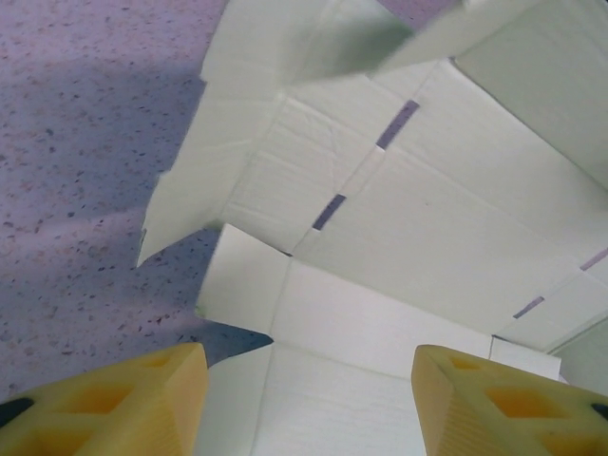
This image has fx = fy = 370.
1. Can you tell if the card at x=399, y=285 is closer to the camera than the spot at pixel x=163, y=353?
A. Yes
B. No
B
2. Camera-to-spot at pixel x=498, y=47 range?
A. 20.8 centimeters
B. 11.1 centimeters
B
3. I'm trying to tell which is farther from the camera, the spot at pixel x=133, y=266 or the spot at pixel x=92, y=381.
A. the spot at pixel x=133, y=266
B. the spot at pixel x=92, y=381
A
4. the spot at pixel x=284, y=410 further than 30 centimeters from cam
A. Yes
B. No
B
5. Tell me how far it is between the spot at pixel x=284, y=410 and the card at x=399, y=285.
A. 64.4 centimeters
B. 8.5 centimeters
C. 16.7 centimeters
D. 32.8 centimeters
B
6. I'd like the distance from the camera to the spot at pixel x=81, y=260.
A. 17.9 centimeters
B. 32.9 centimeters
A
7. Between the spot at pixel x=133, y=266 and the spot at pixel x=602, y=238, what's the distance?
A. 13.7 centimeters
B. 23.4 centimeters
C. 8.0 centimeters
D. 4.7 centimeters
B
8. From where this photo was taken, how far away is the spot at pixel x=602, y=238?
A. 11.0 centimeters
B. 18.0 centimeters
B
